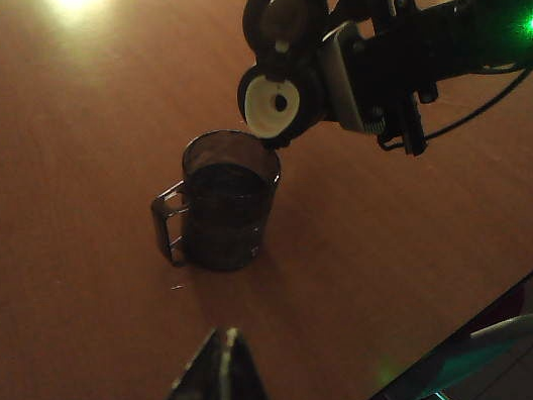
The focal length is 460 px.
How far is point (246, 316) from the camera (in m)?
0.377
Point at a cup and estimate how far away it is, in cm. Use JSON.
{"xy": [235, 214], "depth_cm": 34.9}
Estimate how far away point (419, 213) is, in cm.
49.0
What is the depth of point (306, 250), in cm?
43.4
